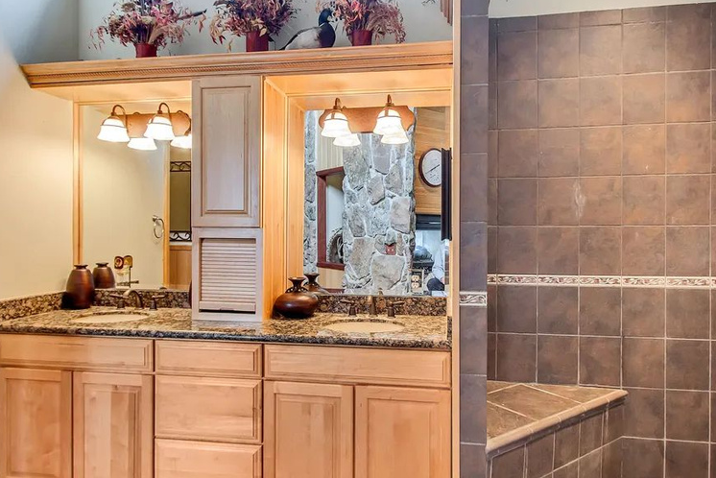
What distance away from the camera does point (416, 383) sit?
193 centimetres

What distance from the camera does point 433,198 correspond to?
2.49 m

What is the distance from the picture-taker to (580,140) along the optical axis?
93.5 inches

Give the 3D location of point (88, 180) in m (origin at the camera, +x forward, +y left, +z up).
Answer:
(2.75, 1.51, 0.33)

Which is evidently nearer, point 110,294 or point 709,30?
point 709,30

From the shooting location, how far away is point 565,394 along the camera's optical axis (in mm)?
2305

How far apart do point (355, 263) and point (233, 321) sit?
2.19 feet

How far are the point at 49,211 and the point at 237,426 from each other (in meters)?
1.53

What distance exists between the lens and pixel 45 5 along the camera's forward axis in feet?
8.38

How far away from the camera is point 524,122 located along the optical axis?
2437mm

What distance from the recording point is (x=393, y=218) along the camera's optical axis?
2499mm

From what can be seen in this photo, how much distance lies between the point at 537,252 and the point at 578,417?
79cm

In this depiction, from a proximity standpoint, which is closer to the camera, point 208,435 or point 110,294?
point 208,435

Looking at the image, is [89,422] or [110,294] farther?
[110,294]

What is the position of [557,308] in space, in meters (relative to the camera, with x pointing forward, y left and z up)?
(2.44, -1.02, -0.36)

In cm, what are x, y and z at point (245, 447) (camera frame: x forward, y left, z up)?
(205, 47, -87)

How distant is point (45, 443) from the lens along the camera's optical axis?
87.2 inches

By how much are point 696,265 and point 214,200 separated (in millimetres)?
2333

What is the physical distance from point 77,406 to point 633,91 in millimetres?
2987

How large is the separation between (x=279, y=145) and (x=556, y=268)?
155 centimetres

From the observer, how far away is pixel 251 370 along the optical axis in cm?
205
